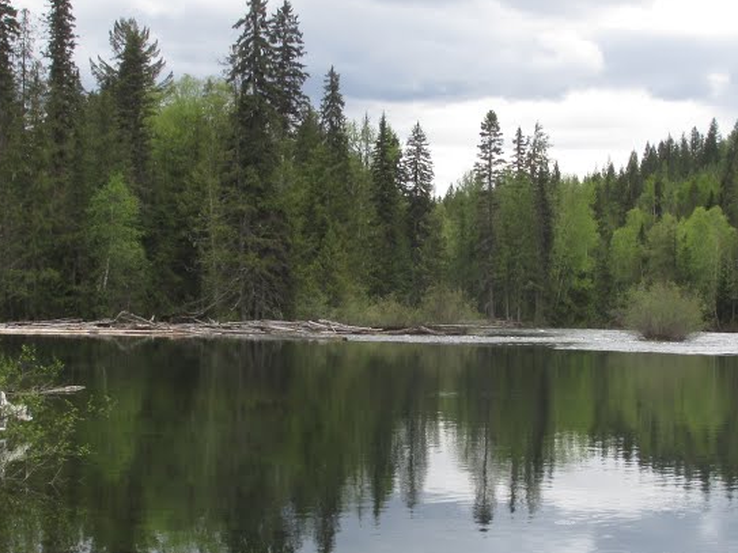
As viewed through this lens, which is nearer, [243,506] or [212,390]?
[243,506]

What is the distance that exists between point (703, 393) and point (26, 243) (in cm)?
5095

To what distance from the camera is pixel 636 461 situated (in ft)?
75.3

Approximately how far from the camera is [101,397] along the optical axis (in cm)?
3244

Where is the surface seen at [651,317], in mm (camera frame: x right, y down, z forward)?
(17661, 2533, 72619)

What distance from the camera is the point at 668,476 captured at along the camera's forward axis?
69.8 ft

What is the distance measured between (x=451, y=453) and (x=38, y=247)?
5712 cm

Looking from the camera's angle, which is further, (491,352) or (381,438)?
(491,352)

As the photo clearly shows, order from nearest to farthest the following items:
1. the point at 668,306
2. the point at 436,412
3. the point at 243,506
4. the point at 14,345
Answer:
the point at 243,506
the point at 436,412
the point at 14,345
the point at 668,306

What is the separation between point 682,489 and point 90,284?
209ft

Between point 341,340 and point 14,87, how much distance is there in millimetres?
26693

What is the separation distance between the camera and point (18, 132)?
75.8m

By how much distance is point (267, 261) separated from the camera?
253 feet

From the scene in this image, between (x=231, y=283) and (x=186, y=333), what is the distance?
24.0ft

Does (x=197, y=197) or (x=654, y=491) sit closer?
(x=654, y=491)

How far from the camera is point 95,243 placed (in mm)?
77872

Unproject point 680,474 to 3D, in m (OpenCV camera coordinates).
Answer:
(5.79, 3.69, 21.43)

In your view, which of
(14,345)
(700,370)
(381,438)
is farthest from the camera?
(14,345)

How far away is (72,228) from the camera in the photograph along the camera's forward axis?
253 ft

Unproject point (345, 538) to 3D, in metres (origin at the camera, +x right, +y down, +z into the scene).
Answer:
(-0.31, 3.51, 15.59)

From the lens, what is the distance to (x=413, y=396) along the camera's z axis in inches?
1386

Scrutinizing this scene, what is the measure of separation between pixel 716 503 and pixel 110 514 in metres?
9.40

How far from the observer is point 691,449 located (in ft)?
81.1
